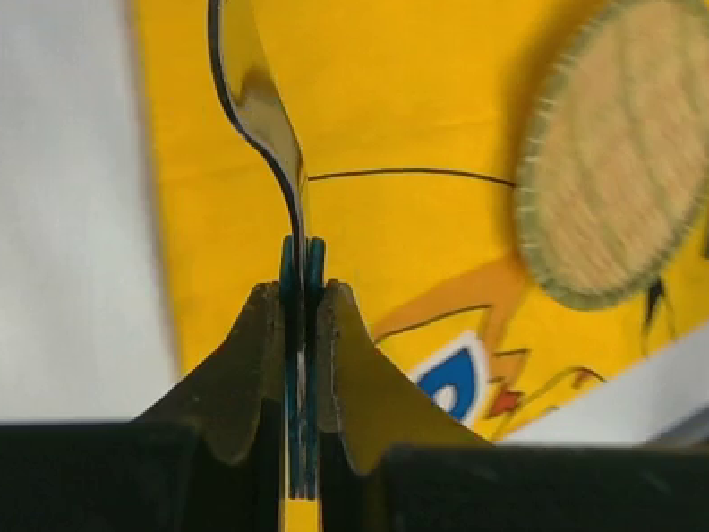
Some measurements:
<question>Check if point (x=249, y=269) is closer to camera than point (x=484, y=197).</question>
<answer>Yes</answer>
<question>Determine whether point (x=691, y=339) is positioned farther from the camera than point (x=95, y=67).</question>
<answer>Yes</answer>
<question>Roughly how far is point (x=672, y=314) from point (x=691, y=339) in the actual scene? [inches] Tell me briefly.</question>
<answer>Just about 2.0 inches.</answer>
<question>I need to know if point (x=24, y=402) is closer than 4.5 inches to the camera.</question>
<answer>No</answer>
<question>How far is point (x=672, y=314) from where the picture was taken? [inches] Tell me briefly.</question>
<answer>The depth is 20.0 inches.</answer>
